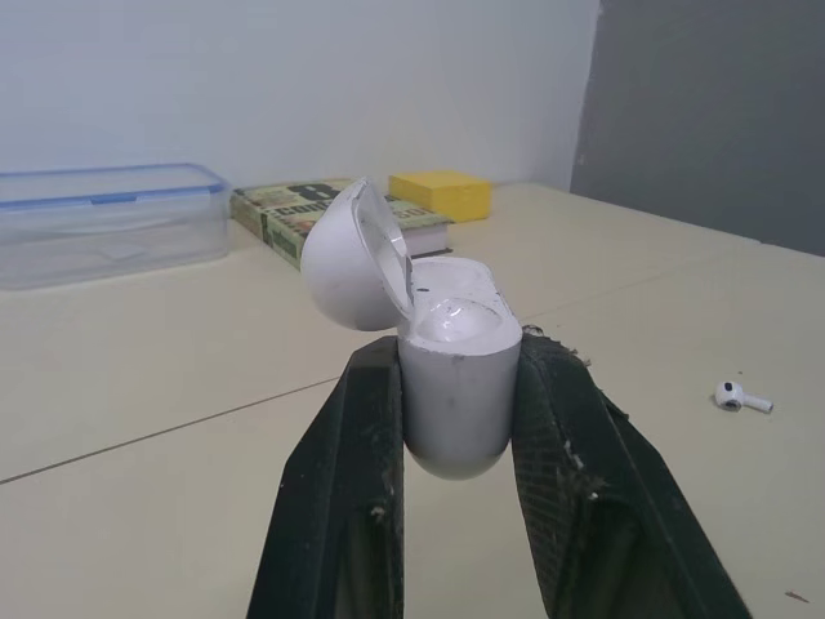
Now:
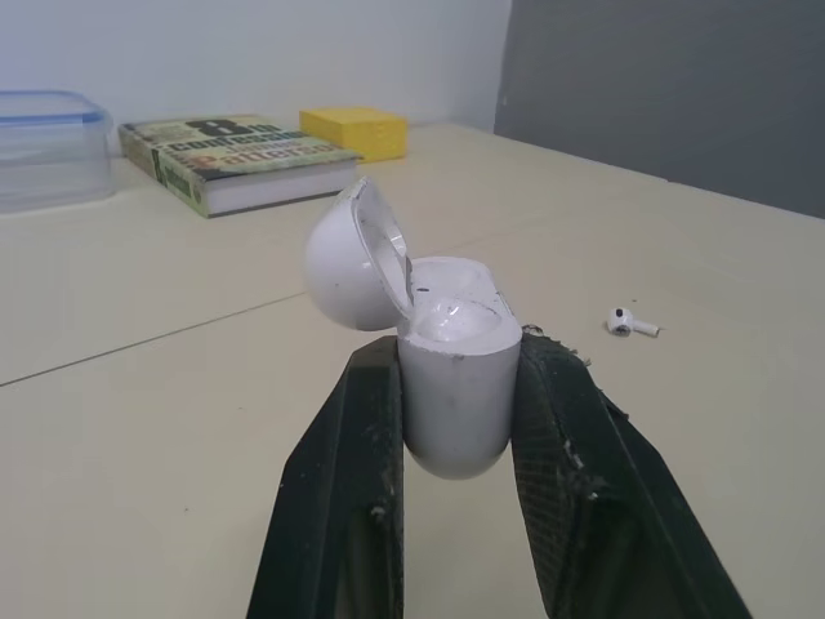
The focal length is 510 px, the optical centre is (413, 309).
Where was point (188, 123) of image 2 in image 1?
[290, 187]
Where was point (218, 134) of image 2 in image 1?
[317, 199]
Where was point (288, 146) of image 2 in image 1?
hidden
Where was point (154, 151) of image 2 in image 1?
[262, 215]
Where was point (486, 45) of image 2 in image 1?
[566, 109]
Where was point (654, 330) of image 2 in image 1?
[767, 406]
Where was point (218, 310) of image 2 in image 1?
[330, 370]
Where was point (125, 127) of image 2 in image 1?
[236, 192]
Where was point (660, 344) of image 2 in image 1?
[775, 423]
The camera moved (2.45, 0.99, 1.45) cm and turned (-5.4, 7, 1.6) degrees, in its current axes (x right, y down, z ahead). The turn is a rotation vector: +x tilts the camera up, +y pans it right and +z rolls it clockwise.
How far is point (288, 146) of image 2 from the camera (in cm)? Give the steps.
Same point in image 1: hidden, so can't triangulate
Estimated depth ≈ 51.7 cm
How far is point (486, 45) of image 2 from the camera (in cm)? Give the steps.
Same point in image 1: (566, 109)
Lens distortion: small
Corrected for the turn = (566, 109) rotated by (5.4, -7, -1.6) degrees = (499, 54)
Parallax in x = 499 - 486 = 13 px
Pixels from centre = 499 - 413 = 86 px
Depth = (focal length * move right - pixels from centre * move ahead) / parallax = (510 * 2.45 - 86 * 1.45) / 13 = (1249.5 - 124.7) / 13 = 1124.8 / 13 = 86.5 cm
